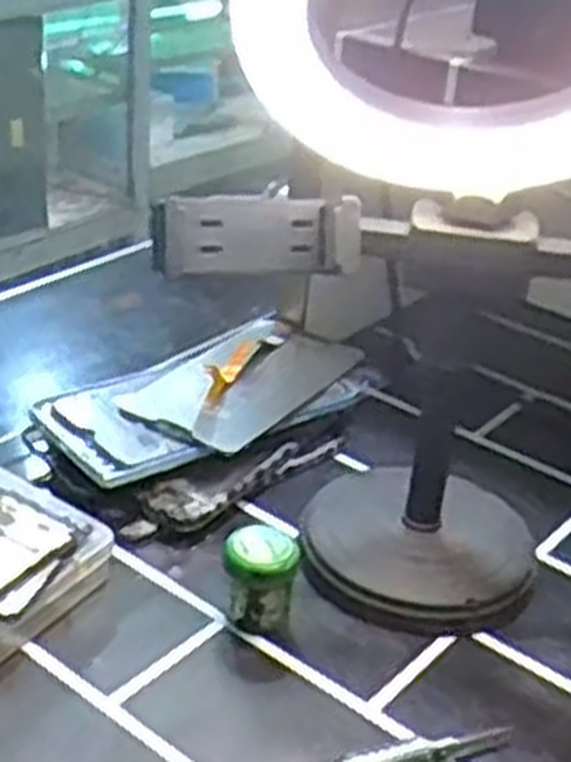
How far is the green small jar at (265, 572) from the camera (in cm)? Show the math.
Opposite edges: (261, 523), (261, 635)
Real span ~ 4.8 cm
Span in the image = 635 - 523 = 112 px
Focal length ~ 1130 px
Distance = focal length * real span / span in the image = 1130 * 4.8 / 112 = 48.4 cm
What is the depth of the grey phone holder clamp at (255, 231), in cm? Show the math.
Opposite edges: (151, 236), (360, 234)
Real span ~ 8.0 cm
Span in the image = sqrt((360 - 151)**2 + (236 - 234)**2) = 209 px
Distance = focal length * real span / span in the image = 1130 * 8.0 / 209 = 43.3 cm
